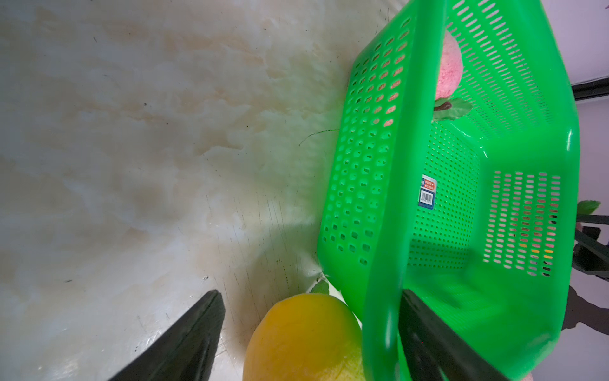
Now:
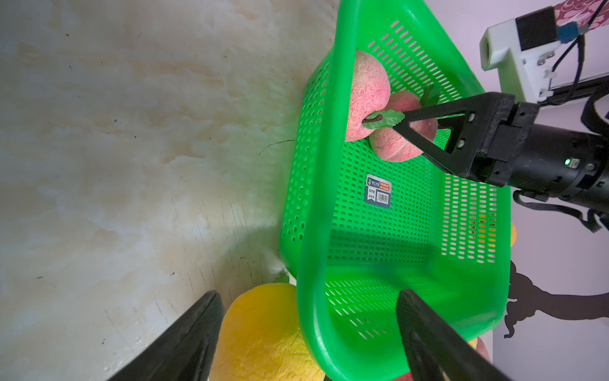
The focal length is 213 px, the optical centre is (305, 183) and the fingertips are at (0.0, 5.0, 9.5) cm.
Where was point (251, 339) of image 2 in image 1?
[290, 360]
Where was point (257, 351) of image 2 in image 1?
[295, 377]
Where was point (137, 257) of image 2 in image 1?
[170, 259]
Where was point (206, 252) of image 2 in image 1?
[242, 254]
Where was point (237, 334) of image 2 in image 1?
[273, 351]
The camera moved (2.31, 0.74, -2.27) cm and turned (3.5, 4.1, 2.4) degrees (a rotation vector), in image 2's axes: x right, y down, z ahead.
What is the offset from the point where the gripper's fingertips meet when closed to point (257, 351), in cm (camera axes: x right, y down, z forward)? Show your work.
In image 1: (295, 377)
Lens distortion: small
Without the rotation = (295, 377) rotated by (-3.5, -4.1, -2.4) degrees = (288, 404)
Parallax in y = 404 - 351 = 53 px
Pixels from centre = 404 - 183 = 221 px
Depth = (focal length × move down - pixels from centre × move ahead) / parallax = (213 × 0.74 - 221 × (-2.27)) / 53 = (157.62 - (-501.67)) / 53 = 659.29 / 53 = 12.4 cm
Right of the camera ≈ -2.9 cm
Down from the camera ≈ 9.1 cm
From the fingertips = (right, down, depth) - fingertips = (-2.9, 9.1, 12.4) - (0.0, 5.0, 9.5) = (-2.9, 4.1, 2.9) cm
Would closing now pinch that exact spot? no
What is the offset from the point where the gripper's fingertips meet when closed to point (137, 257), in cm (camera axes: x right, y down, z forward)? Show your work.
In image 1: (170, 259)
Lens distortion: small
Without the rotation = (170, 259) rotated by (-3.5, -4.1, -2.4) degrees = (148, 285)
Parallax in y = 285 - 257 = 28 px
Pixels from centre = 285 - 183 = 102 px
Depth = (focal length × move down - pixels from centre × move ahead) / parallax = (213 × 0.74 - 102 × (-2.27)) / 28 = (157.62 - (-231.54)) / 28 = 389.16 / 28 = 13.9 cm
Right of the camera ≈ -11.0 cm
Down from the camera ≈ 4.5 cm
From the fingertips = (right, down, depth) - fingertips = (-11.0, 4.5, 13.9) - (0.0, 5.0, 9.5) = (-11.0, -0.5, 4.4) cm
Would closing now pinch that exact spot? no
